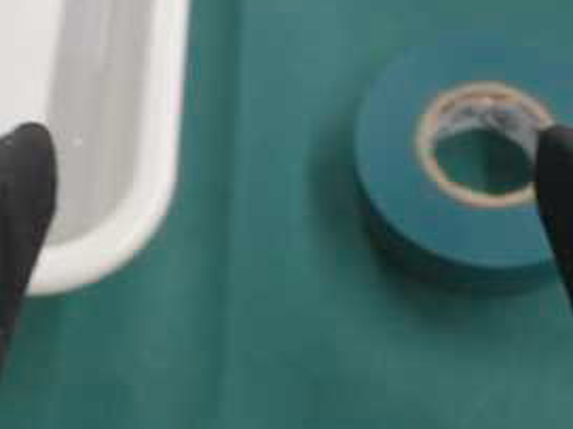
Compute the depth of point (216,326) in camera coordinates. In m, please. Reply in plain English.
Point (216,326) sits 0.348m from the camera.
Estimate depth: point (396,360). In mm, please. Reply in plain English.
The distance from the camera to point (396,360) is 344mm.
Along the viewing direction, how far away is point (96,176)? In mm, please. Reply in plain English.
From where the picture was taken, point (96,176) is about 364mm away.
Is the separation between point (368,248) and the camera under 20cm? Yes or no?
No.
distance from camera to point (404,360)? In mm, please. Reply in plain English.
Seen from the camera, point (404,360) lies at a depth of 344mm.
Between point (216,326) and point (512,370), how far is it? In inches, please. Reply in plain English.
As the crow flies, point (512,370) to point (216,326) is 3.0in.
